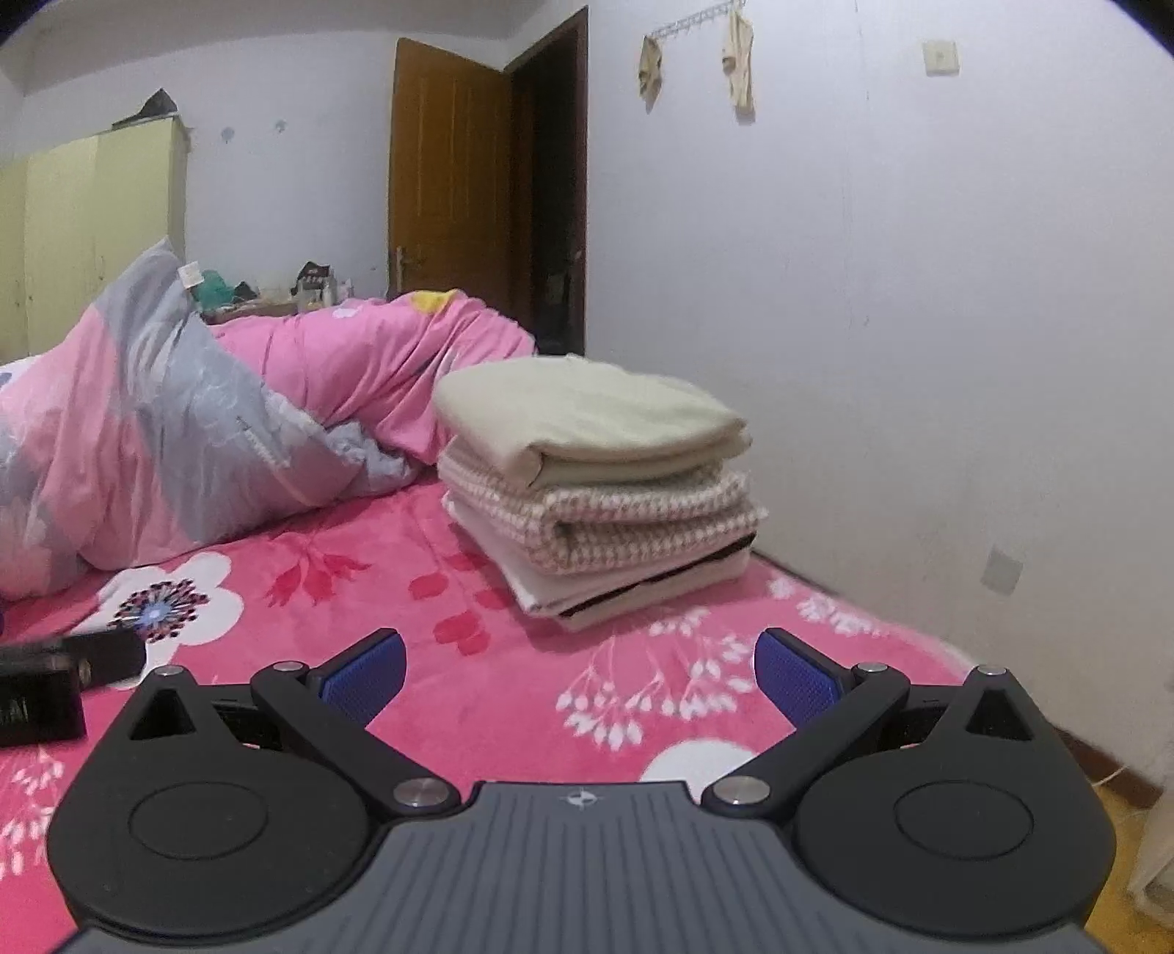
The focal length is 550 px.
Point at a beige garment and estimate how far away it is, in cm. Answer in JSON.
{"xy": [544, 422], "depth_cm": 41.5}
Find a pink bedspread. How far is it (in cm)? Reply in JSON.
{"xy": [654, 693], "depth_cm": 39.3}
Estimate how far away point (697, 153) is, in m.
1.31
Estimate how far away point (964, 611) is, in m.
0.97
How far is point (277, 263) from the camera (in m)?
2.04
